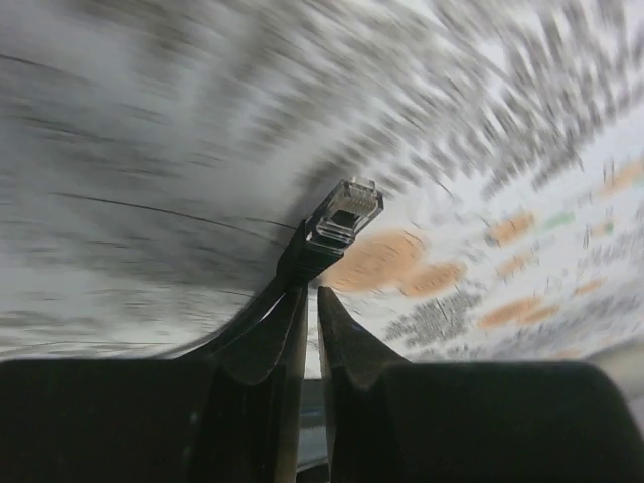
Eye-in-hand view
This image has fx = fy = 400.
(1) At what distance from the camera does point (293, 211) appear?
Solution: 11.1 centimetres
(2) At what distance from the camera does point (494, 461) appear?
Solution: 2.9 centimetres
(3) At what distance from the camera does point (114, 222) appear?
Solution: 9.7 centimetres
